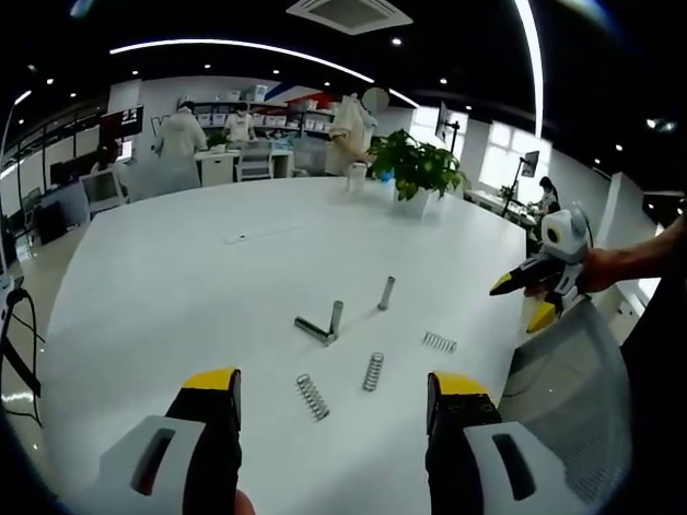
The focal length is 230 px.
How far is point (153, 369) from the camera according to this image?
0.597 ft

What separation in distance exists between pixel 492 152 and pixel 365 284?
5.819 m

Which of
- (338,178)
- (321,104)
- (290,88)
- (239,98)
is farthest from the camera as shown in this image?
(321,104)

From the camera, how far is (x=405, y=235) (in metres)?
0.688

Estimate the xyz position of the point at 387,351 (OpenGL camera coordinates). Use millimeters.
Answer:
(60, -126, -289)

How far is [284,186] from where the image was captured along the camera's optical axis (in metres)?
1.022

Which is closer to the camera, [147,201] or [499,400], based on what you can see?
[499,400]

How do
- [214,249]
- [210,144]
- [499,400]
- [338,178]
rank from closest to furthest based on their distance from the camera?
[499,400] < [214,249] < [338,178] < [210,144]

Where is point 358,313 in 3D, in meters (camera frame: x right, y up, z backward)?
(0.023, -0.086, -0.349)

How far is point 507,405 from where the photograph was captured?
0.785ft

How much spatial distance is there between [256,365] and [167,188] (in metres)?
1.151

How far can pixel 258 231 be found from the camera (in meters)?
0.552

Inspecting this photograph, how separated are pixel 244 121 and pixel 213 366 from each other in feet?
15.876

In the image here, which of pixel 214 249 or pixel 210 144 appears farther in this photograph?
pixel 210 144

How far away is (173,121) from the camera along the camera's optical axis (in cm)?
150.6

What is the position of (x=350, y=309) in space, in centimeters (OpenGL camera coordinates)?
(1.1, -8.2, -35.2)

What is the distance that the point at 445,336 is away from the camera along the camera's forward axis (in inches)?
12.90

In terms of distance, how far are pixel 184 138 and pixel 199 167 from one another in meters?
0.681

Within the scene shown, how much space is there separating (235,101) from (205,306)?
19.572 feet

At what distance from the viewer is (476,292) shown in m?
0.460

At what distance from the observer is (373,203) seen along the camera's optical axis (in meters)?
0.958

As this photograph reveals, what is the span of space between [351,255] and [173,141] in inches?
91.93

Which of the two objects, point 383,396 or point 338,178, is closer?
point 383,396
